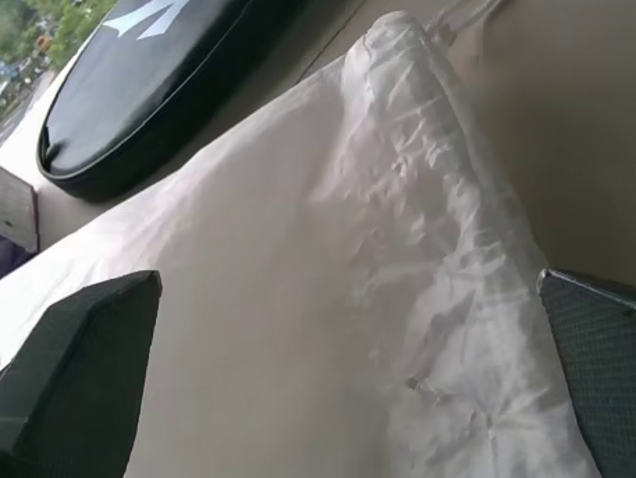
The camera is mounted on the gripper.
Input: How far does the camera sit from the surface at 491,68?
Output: 6.9 in
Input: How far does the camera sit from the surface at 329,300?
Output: 5.2 in
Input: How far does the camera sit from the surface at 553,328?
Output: 3.7 in
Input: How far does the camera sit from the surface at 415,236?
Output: 4.9 in
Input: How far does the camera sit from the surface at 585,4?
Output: 6.5 in
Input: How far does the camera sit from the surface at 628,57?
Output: 5.7 in
